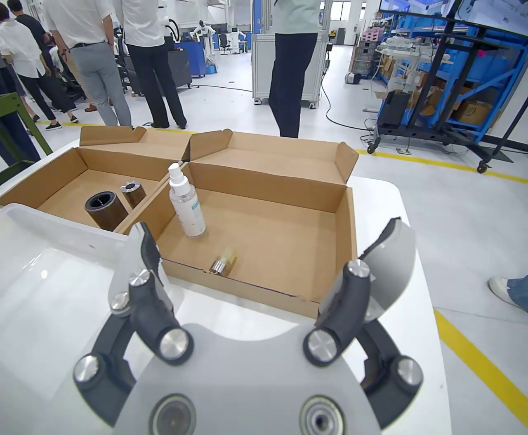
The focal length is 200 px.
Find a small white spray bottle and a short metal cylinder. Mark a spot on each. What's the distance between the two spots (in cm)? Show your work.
Small white spray bottle: pixel (184, 198), depth ≈ 29.1 cm
Short metal cylinder: pixel (105, 207), depth ≈ 31.7 cm
Difference in the image plane ≈ 14.0 cm
Depth difference = 31.7 - 29.1 = 2.6 cm
Distance = sqrt(difference in the image plane^2 + depth difference^2) = sqrt(14.0^2 + 2.6^2) = 14.2 cm
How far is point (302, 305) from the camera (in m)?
0.238
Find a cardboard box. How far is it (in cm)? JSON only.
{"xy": [275, 199], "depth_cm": 40.9}
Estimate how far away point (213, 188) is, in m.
0.436
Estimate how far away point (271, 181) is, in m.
0.385
